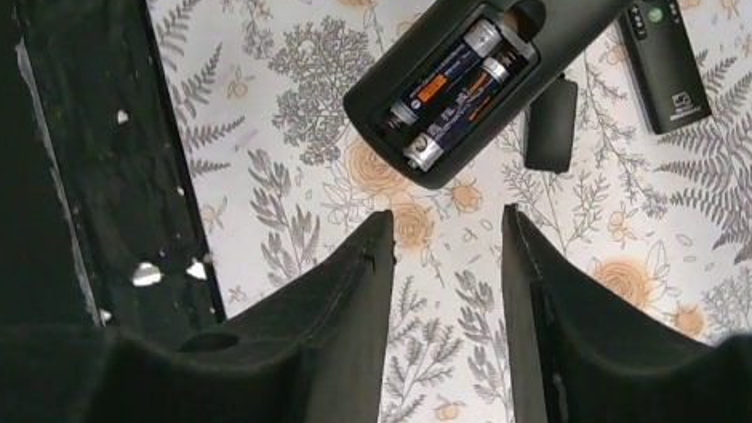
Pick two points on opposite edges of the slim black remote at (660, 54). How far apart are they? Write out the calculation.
True size ≈ 3.9 cm
Edge pixels: (630, 64), (690, 45)
Apparent size = √((690 − 630)² + (64 − 45)²) = 63 px
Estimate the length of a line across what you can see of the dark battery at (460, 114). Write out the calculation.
True size ≈ 5.0 cm
Edge pixels: (414, 166), (516, 51)
Apparent size = √((516 − 414)² + (166 − 51)²) = 154 px
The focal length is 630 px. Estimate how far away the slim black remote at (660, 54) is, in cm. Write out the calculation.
Distance from the camera = focal length × true size / apparent size = 630 × 3.9 / 63 = 39.0 cm
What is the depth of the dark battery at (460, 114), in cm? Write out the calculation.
Distance from the camera = focal length × true size / apparent size = 630 × 5.0 / 154 = 20.5 cm
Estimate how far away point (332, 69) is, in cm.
36.5
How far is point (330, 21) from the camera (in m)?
0.364
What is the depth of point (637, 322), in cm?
8.1
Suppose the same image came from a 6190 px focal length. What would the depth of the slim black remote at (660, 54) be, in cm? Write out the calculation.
Distance from the camera = focal length × true size / apparent size = 6190 × 3.9 / 63 = 383.2 cm
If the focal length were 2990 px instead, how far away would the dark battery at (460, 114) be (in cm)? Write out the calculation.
Distance from the camera = focal length × true size / apparent size = 2990 × 5.0 / 154 = 97.1 cm
